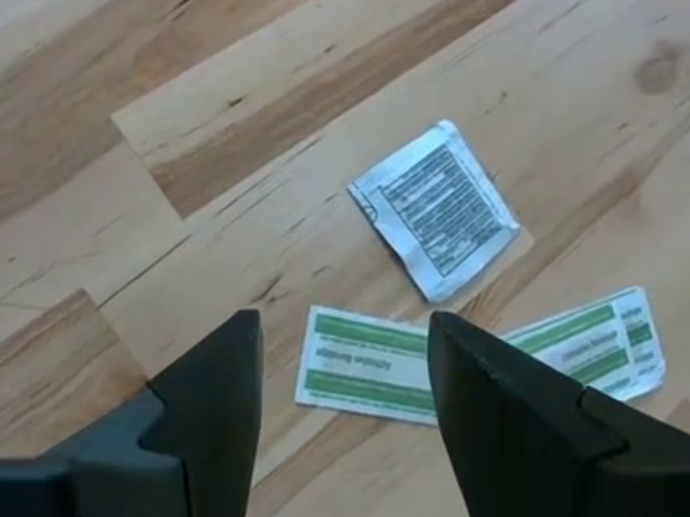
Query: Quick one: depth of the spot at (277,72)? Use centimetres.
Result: About 21.4 centimetres.
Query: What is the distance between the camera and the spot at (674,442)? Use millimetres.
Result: Looks like 64 millimetres.
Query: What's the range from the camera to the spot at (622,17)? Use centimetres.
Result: It's 27.5 centimetres away.
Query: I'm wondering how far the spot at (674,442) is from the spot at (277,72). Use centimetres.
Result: Straight line: 18.5 centimetres.
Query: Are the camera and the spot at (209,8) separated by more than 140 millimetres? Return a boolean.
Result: true
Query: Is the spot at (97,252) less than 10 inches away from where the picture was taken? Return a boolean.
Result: true
